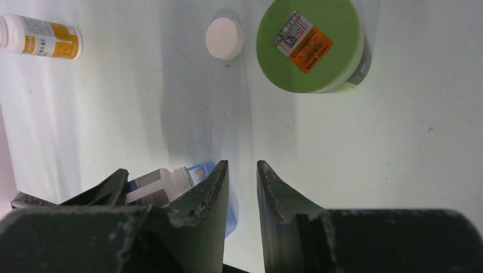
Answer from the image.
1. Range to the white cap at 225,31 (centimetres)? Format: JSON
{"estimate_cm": 24.1}
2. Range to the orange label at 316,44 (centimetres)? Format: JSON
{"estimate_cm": 11.0}
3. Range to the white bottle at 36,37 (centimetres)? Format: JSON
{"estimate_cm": 32.7}
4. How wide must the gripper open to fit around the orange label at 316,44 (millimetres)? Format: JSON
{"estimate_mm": 12}
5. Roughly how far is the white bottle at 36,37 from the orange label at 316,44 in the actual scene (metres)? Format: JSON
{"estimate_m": 0.392}
